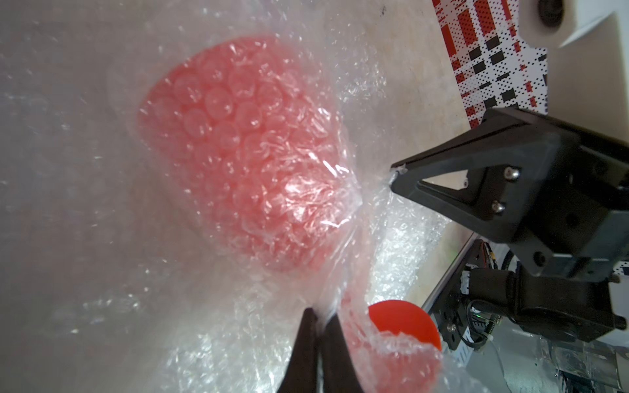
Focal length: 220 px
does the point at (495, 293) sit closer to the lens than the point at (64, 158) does No
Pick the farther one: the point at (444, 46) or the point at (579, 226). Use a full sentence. For the point at (444, 46) versus the point at (579, 226), the deeper object is the point at (444, 46).
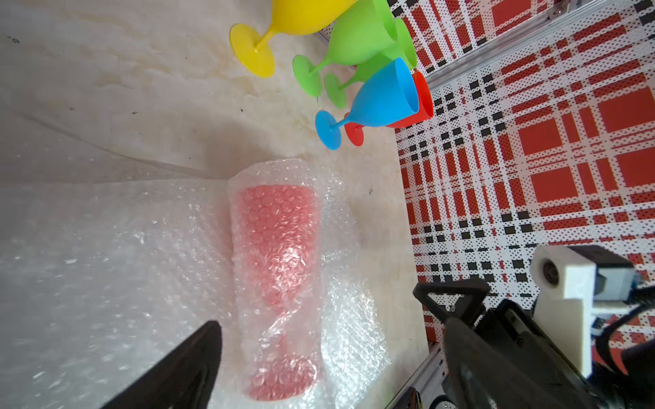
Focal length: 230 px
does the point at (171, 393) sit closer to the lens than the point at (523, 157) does Yes
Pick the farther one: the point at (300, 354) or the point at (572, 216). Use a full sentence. For the point at (300, 354) versus the point at (572, 216), the deeper object is the point at (572, 216).
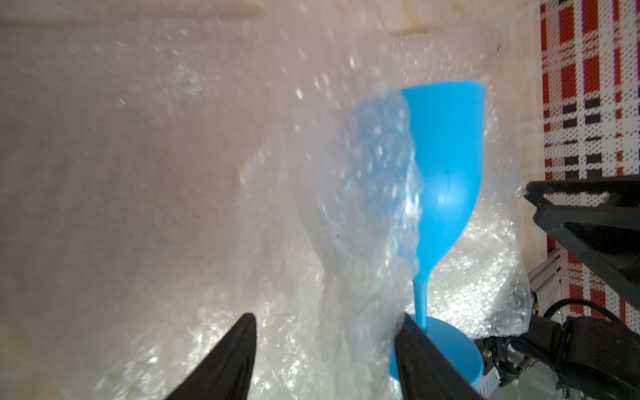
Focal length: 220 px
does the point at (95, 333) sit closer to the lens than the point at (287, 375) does Yes
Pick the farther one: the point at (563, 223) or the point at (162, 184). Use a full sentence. For the point at (563, 223) versus the point at (162, 184), the deeper object is the point at (563, 223).
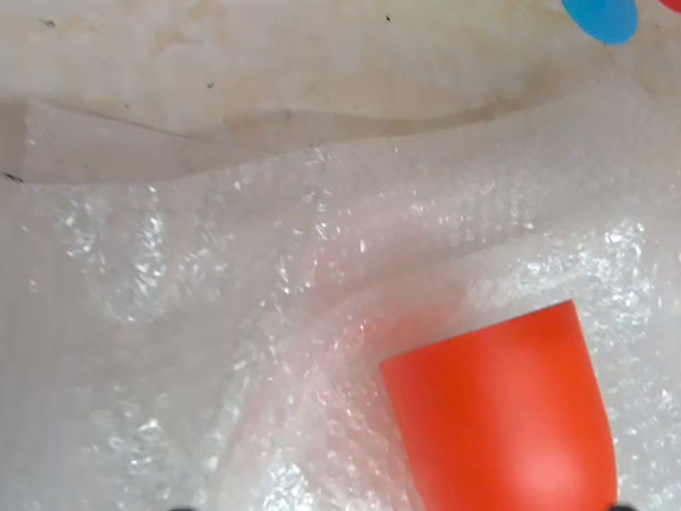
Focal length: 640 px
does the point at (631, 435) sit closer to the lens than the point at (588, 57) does Yes
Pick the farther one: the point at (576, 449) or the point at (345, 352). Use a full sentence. For the point at (576, 449) versus the point at (345, 352), the deeper object is the point at (345, 352).
